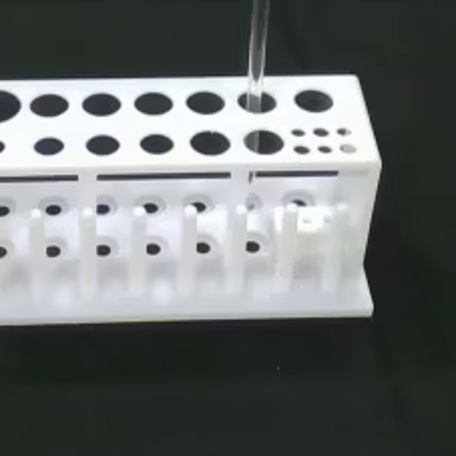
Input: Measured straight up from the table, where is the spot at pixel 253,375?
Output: 0.0 centimetres
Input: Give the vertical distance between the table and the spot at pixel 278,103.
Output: 8.8 centimetres
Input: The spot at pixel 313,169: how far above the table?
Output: 8.5 centimetres
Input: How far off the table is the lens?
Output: 53.1 centimetres
